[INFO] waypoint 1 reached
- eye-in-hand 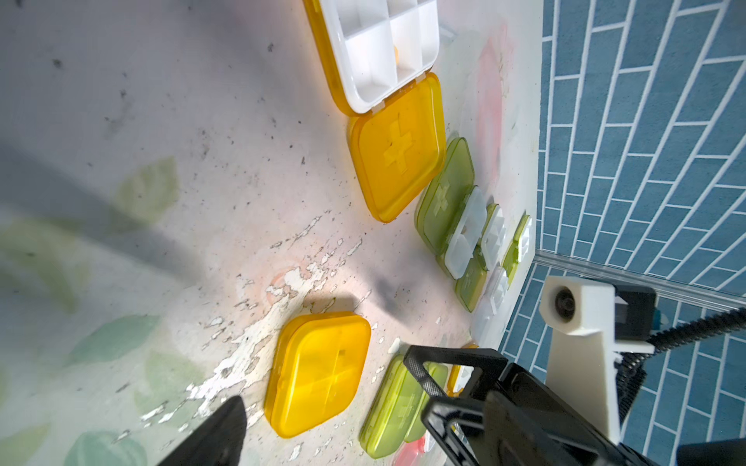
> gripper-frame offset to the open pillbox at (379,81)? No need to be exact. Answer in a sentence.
Move 1 centimetre right, 10 centimetres up and 11 centimetres forward.
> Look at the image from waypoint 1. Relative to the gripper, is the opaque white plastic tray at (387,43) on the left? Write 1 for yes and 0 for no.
0
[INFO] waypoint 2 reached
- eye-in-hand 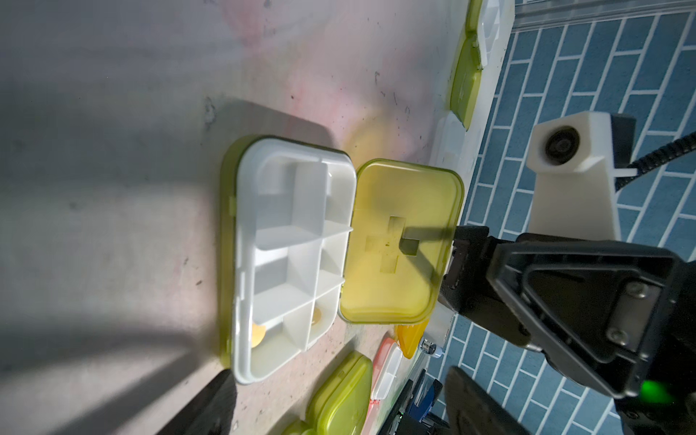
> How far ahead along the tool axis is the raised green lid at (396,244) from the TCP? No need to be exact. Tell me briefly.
7 centimetres along the approach axis.
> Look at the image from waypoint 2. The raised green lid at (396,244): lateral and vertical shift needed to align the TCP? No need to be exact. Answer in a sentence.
Move 3 centimetres right and 2 centimetres up to align with the raised green lid at (396,244).
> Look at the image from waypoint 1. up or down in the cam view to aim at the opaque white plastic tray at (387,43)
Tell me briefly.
In the picture, up.
